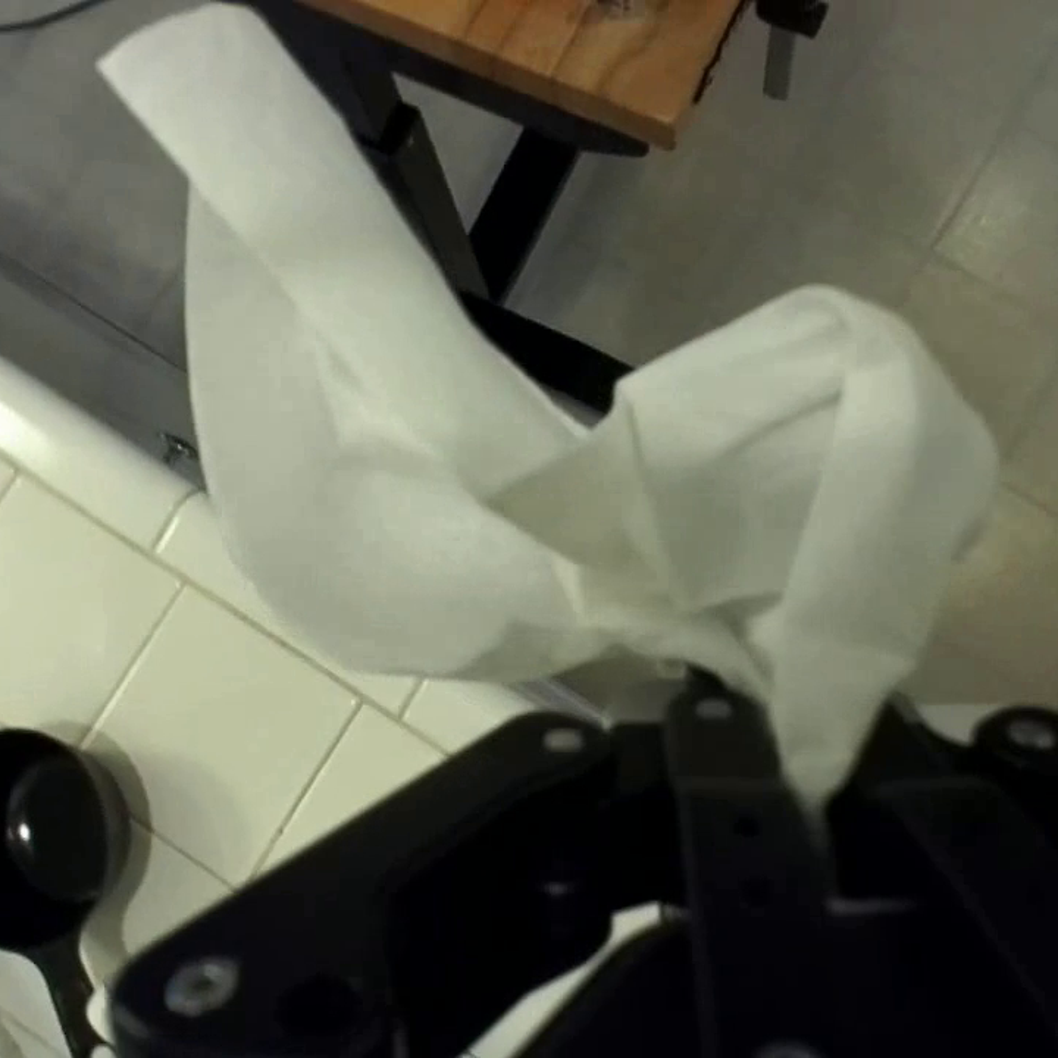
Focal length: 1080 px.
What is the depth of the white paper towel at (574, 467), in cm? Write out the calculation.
Physical span: about 11.4 cm
Edges: (186, 284), (926, 634)
Span in the image = sqrt((926 - 186)^2 + (634 - 284)^2) = 819 px
Distance = focal length * physical span / span in the image = 1080 * 11.4 / 819 = 15.0 cm
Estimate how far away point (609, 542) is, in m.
0.159
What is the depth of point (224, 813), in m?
0.536
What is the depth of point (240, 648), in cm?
54.6
